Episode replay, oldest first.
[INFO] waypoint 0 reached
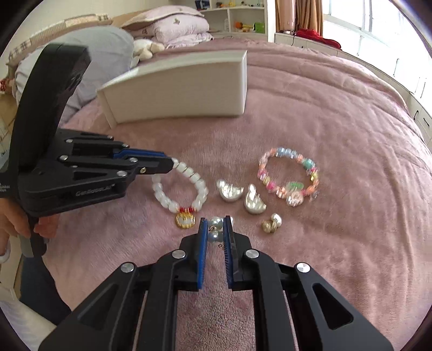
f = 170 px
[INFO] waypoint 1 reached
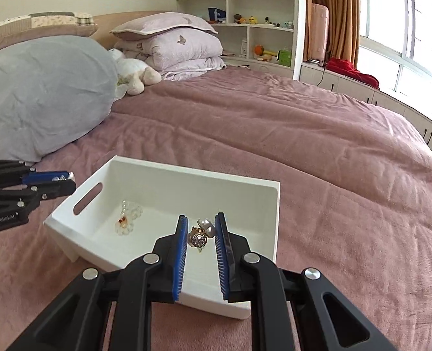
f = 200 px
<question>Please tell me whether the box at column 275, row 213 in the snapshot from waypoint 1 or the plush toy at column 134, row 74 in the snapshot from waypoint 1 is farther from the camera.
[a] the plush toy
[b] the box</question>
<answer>[a] the plush toy</answer>
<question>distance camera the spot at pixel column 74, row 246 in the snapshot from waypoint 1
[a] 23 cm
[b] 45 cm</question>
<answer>[a] 23 cm</answer>
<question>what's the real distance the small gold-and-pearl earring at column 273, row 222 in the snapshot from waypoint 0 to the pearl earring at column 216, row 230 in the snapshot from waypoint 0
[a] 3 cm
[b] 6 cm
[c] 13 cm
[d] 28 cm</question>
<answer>[b] 6 cm</answer>
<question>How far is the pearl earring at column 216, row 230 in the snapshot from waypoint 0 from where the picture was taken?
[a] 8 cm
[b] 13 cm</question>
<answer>[b] 13 cm</answer>
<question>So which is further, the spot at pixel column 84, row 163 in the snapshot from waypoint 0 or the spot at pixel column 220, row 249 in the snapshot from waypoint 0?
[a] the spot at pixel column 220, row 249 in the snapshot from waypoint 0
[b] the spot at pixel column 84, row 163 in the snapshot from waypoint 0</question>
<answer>[a] the spot at pixel column 220, row 249 in the snapshot from waypoint 0</answer>
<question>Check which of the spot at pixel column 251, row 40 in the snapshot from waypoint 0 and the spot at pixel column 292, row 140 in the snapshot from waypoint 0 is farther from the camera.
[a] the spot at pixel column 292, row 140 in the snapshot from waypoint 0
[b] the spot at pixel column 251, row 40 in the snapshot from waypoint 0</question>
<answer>[b] the spot at pixel column 251, row 40 in the snapshot from waypoint 0</answer>
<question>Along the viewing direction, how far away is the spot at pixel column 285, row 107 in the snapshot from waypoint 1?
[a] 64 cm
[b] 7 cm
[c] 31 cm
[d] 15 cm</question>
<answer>[a] 64 cm</answer>
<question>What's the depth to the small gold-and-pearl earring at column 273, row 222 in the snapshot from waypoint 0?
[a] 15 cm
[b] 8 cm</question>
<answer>[a] 15 cm</answer>
